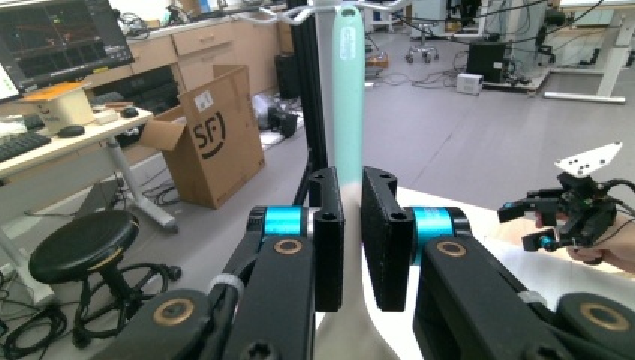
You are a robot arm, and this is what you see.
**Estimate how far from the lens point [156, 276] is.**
139.4 cm

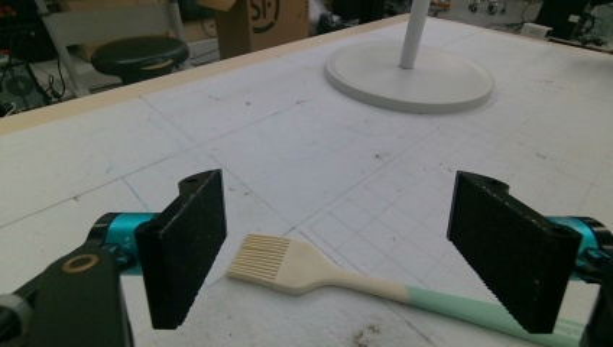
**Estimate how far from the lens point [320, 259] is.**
18.5 cm

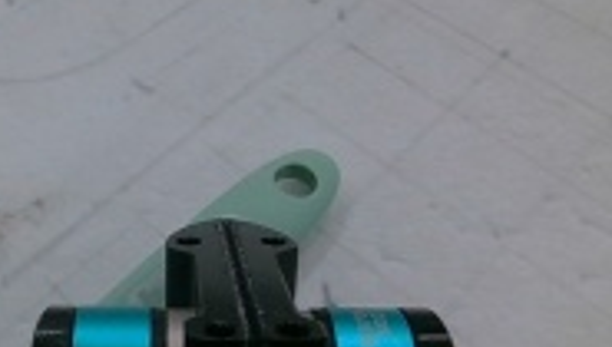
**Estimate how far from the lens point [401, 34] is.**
16.0 cm

